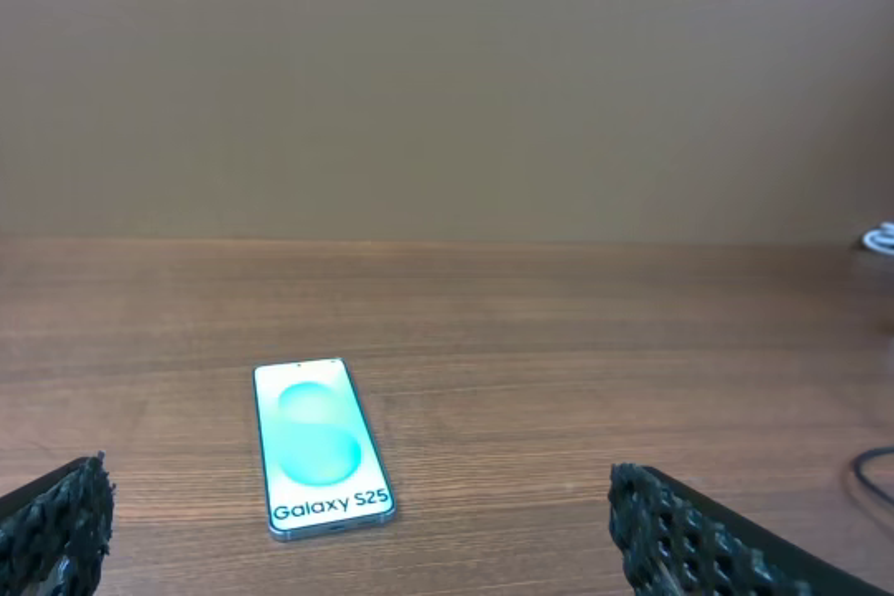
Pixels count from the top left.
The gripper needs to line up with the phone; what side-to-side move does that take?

2.4 cm to the left

